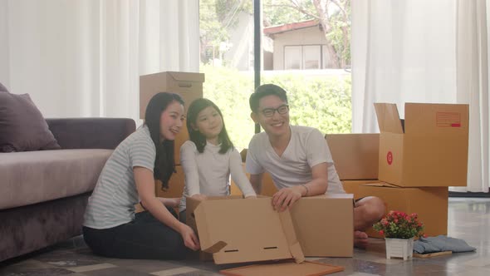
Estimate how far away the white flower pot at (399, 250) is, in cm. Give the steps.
Edge pixels: (385, 248), (413, 248)
True size ≈ 10.8 cm
Apparent size = 413 − 385 = 28 px
Focal length ≈ 660 px
Distance = focal length × true size / apparent size = 660 × 10.8 / 28 = 254.6 cm
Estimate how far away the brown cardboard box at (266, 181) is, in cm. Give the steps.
Edge pixels: (229, 187), (276, 187)
True size ≈ 24.3 cm
Apparent size = 276 − 229 = 47 px
Distance = focal length × true size / apparent size = 660 × 24.3 / 47 = 341.2 cm
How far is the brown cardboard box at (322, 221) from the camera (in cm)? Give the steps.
Edge pixels: (292, 222), (353, 222)
True size ≈ 23.9 cm
Apparent size = 353 − 292 = 61 px
Distance = focal length × true size / apparent size = 660 × 23.9 / 61 = 258.6 cm
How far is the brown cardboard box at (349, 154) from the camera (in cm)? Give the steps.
Edge pixels: (325, 137), (379, 137)
True size ≈ 28.7 cm
Apparent size = 379 − 325 = 54 px
Distance = focal length × true size / apparent size = 660 × 28.7 / 54 = 350.8 cm
